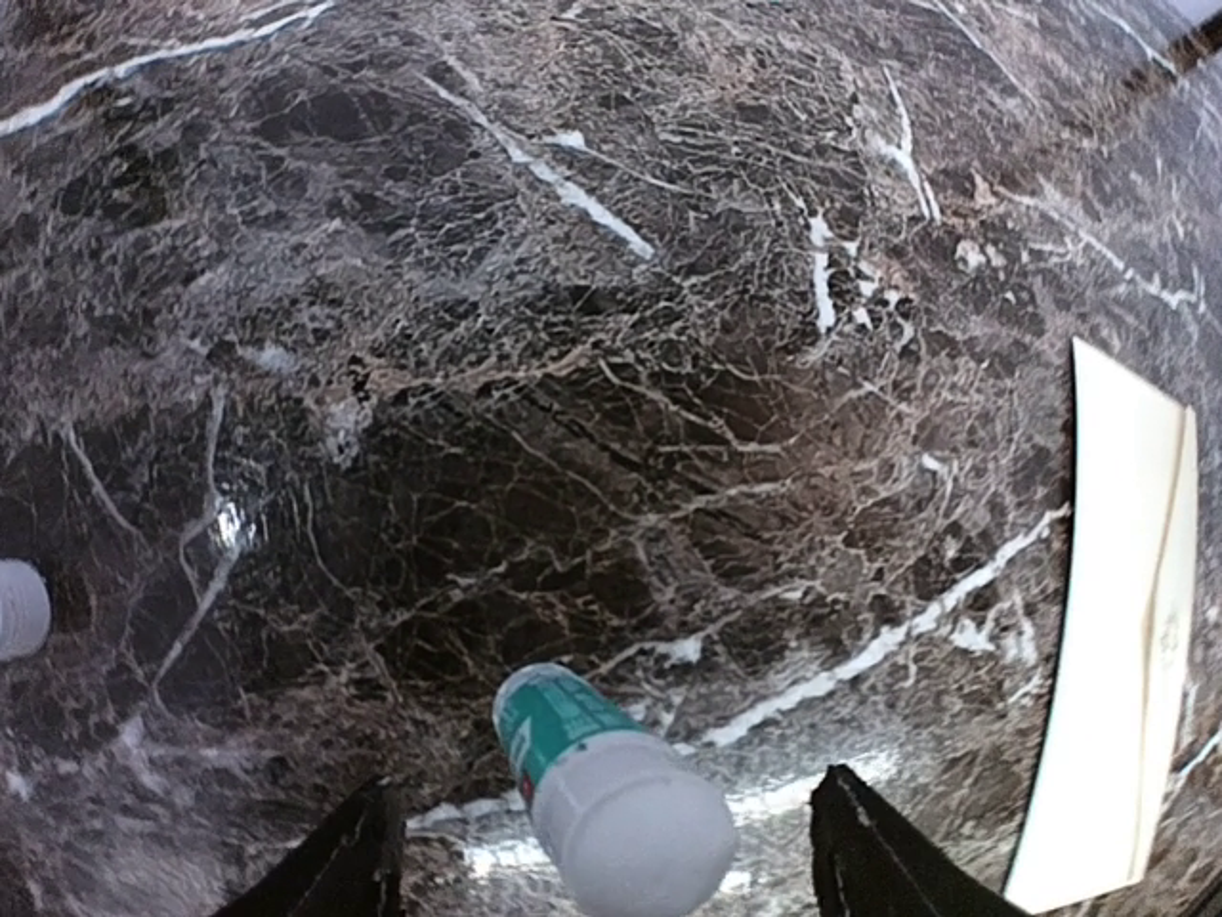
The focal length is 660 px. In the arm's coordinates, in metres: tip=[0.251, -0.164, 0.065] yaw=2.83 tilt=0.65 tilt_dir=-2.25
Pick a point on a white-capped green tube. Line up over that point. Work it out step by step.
White-capped green tube: pixel (611, 793)
Where the gripper would land: (610, 808)
Error right in the picture ≈ -0.007 m
Error up in the picture ≈ 0.011 m
Picture right, in the arm's axes = (cos(yaw), sin(yaw)) = (cos(2.83), sin(2.83)) = (-0.952, 0.307)
Picture up, in the arm's axes = (-sin(yaw), cos(yaw)) = (-0.307, -0.952)
Move = error right × picture right + error up × picture up = -0.007 × (-0.952, 0.307) + 0.011 × (-0.307, -0.952) = (0.003, -0.013) m
New position = tip + move = (0.251, -0.164) + (0.003, -0.013) = (0.254, -0.177) m
Distance to move = √(0.003² + (-0.013)²) = 0.013 m
Already lined up (within 0.02 m)? 0.013 < 0.02, so yes
